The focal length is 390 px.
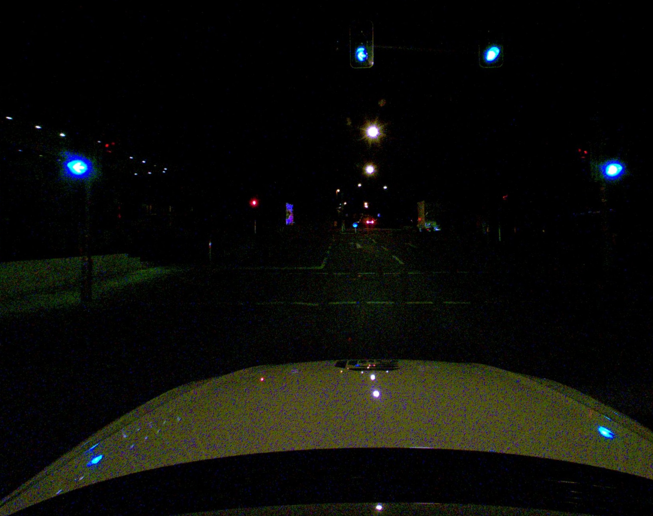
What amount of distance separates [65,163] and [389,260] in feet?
32.1

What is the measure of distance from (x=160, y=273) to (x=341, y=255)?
24.4ft

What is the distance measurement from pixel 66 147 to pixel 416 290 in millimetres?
8295

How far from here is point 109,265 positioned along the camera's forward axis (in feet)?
35.4

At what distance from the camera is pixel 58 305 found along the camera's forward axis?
292 inches

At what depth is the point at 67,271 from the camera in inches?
370

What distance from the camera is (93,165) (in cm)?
790

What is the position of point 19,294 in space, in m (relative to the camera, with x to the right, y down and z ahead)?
(-5.84, 0.66, 8.20)

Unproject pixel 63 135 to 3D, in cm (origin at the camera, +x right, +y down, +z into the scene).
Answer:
(-504, -236, 782)

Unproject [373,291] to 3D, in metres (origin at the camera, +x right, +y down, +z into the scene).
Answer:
(1.03, 0.69, 8.17)

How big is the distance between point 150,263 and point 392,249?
1095cm

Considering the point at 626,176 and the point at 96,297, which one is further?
the point at 626,176

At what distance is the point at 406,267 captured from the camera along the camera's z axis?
12.1m

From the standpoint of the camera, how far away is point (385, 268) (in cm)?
1209

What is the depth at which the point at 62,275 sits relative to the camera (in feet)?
30.3

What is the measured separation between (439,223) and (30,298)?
88.6 ft

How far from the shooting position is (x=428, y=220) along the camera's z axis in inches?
1202

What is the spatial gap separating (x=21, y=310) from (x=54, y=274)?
2.23 metres

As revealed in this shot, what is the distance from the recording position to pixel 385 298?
756cm
